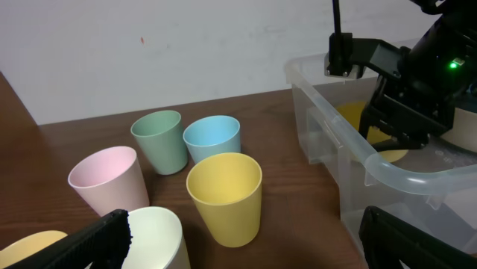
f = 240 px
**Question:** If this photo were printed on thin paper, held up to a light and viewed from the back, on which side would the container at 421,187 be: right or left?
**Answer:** left

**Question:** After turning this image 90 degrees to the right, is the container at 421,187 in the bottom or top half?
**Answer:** bottom

